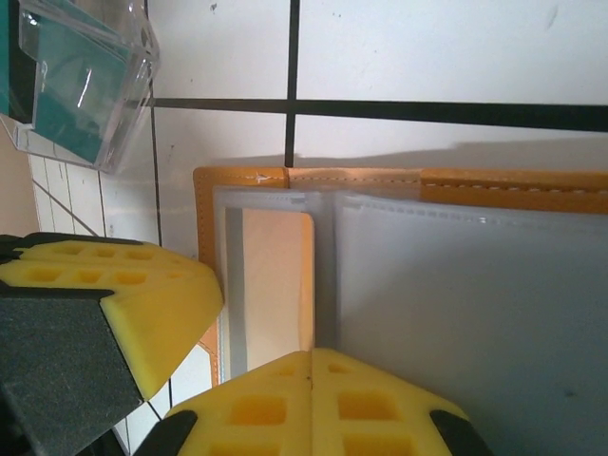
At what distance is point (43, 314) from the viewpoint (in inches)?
3.79

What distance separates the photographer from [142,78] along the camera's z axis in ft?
0.570

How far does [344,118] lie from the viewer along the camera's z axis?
0.093 m

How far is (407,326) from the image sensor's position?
0.251 feet

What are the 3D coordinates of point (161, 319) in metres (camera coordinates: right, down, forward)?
(-0.043, 0.026, 0.112)

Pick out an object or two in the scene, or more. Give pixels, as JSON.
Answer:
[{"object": "clear plastic box", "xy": [85, 85]}]

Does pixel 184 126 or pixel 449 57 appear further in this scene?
pixel 184 126

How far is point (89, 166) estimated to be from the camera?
22.3 centimetres

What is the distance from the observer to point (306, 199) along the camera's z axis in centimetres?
9.8

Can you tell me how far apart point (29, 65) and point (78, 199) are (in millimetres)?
167

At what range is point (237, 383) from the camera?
7.3 cm

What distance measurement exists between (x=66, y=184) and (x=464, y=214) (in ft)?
1.214

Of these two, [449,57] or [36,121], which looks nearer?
[449,57]

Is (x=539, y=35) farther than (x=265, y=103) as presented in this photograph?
No

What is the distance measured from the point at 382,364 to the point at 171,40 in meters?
0.146

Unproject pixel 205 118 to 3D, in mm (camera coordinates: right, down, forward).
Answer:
(-37, -43, 142)

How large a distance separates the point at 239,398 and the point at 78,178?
299mm

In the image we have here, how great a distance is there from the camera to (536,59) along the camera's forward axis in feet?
0.202
